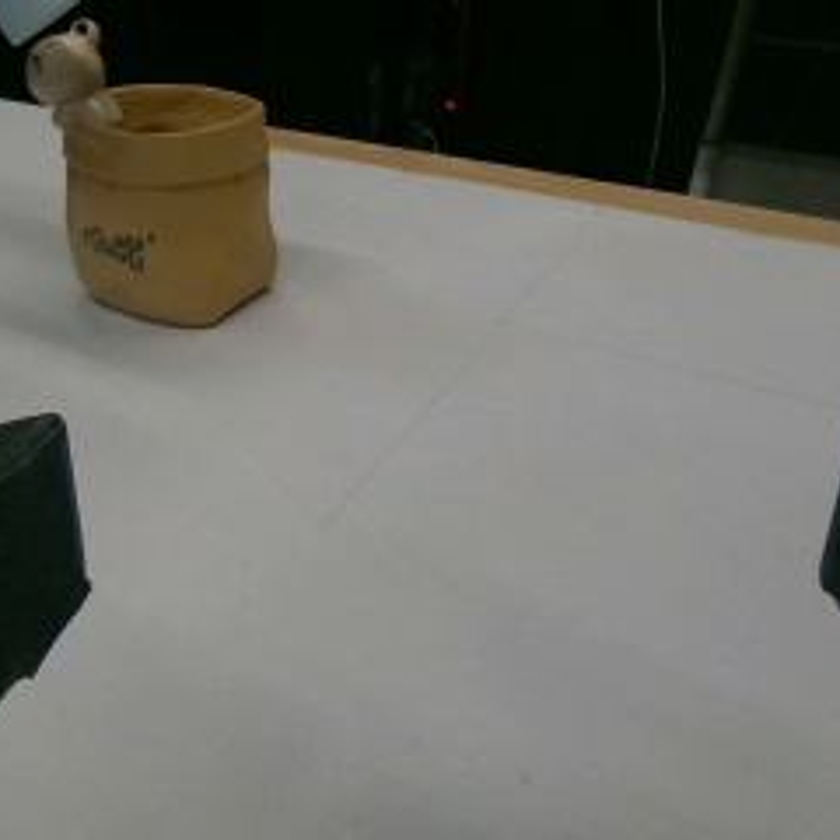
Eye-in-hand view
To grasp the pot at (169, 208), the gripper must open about 7.8 centimeters.
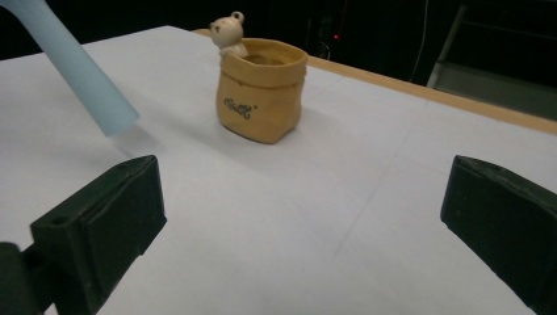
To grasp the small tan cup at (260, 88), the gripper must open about 7.6 centimeters.
